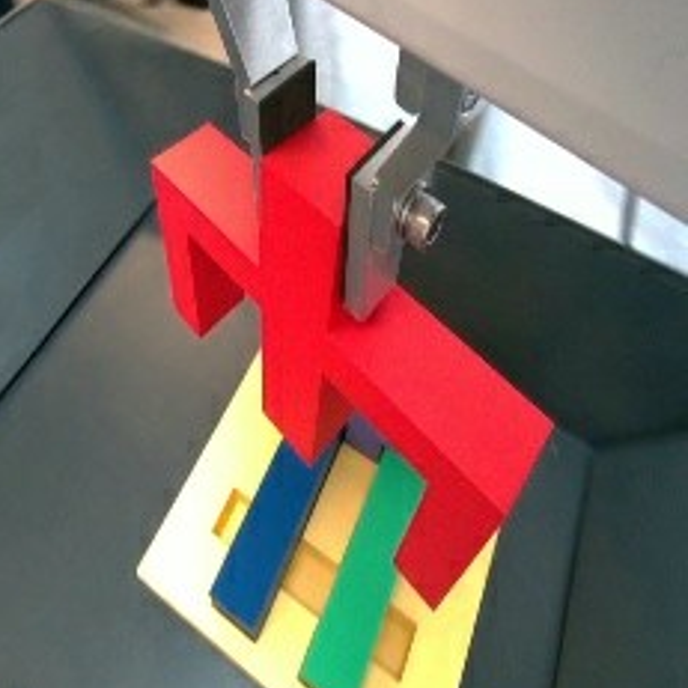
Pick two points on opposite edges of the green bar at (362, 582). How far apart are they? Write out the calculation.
True size ≈ 3.5 cm
Opposite edges: (341, 575), (392, 592)
Size in pixels = √((392 − 341)² + (592 − 575)²) = 54 px
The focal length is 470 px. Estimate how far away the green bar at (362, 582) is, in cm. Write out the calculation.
Depth = focal length × true size ÷ size in pixels = 470 × 3.5 ÷ 54 = 30.5 cm
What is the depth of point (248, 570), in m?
0.32
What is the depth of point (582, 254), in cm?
37.1
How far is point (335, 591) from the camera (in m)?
0.32
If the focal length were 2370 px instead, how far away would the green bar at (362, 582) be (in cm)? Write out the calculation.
Depth = focal length × true size ÷ size in pixels = 2370 × 3.5 ÷ 54 = 153.6 cm
